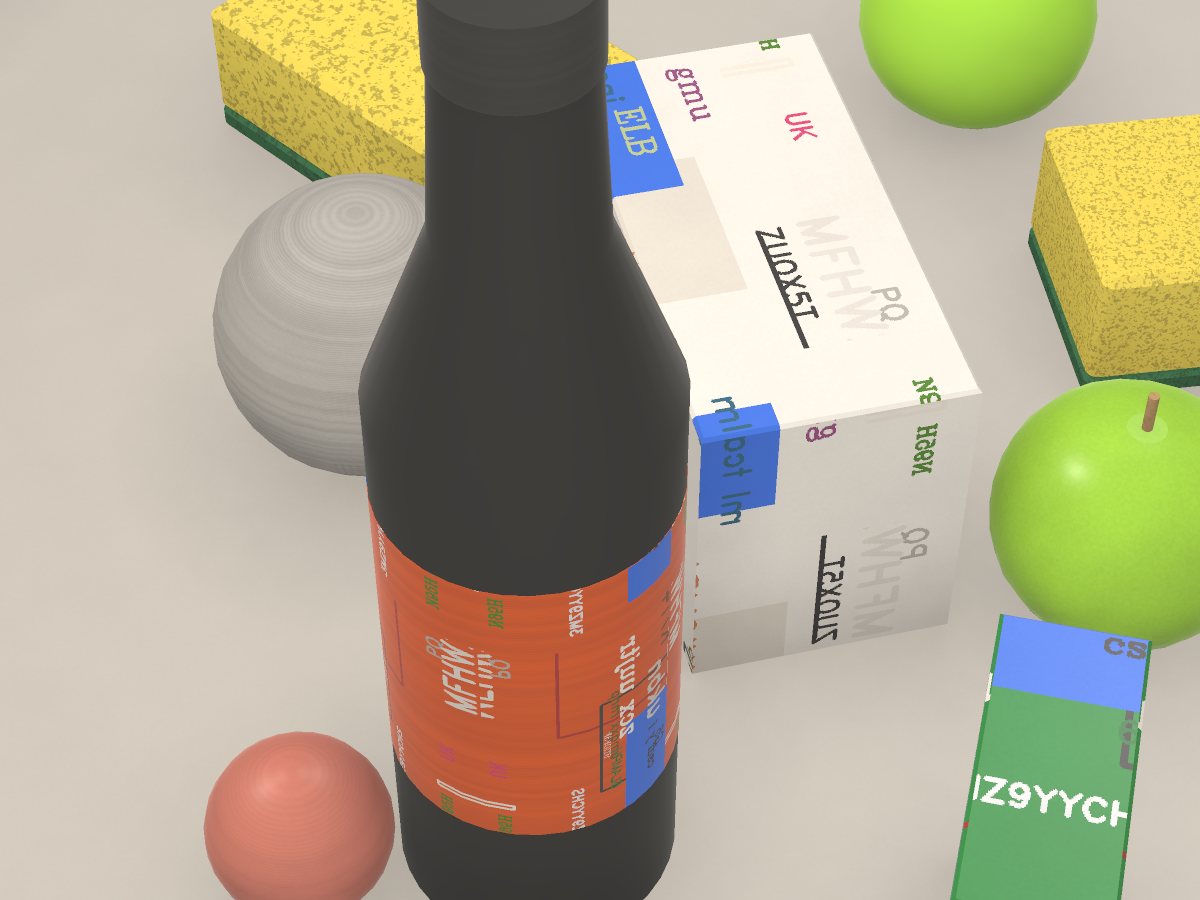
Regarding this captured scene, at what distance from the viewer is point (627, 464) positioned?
18.07 inches

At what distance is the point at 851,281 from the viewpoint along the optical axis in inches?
22.82

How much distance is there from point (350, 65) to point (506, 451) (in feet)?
0.873

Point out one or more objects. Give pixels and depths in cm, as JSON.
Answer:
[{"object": "box", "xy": [792, 354], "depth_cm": 56.4}]

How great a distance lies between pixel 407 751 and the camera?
0.530 meters

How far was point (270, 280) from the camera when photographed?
602 millimetres

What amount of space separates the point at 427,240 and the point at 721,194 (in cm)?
16.6

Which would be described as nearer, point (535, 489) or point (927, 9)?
point (535, 489)

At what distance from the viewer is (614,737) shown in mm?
512

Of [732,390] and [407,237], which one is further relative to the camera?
[407,237]

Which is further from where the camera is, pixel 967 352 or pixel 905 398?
pixel 967 352

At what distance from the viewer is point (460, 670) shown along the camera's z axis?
1.618 feet

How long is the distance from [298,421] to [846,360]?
13.0cm

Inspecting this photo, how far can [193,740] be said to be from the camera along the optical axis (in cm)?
59.3

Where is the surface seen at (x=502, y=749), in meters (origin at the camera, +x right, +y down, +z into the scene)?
(-0.019, 0.058, 0.508)

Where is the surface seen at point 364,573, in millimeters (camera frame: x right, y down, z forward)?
(-56, 29, 626)

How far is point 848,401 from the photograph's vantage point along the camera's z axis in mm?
555

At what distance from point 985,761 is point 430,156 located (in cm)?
15.6
